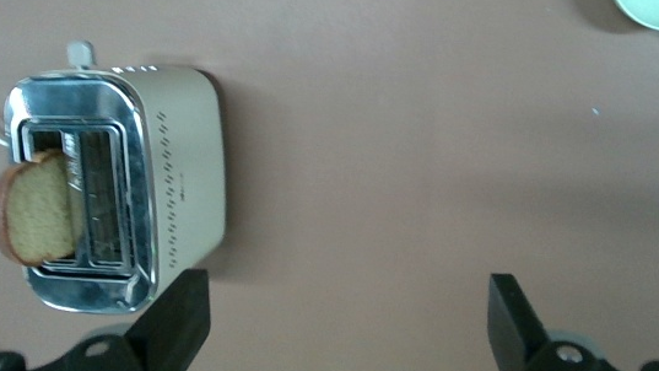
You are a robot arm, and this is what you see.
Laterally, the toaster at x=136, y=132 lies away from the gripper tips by 0.23 metres left.
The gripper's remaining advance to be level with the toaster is 0.30 metres.
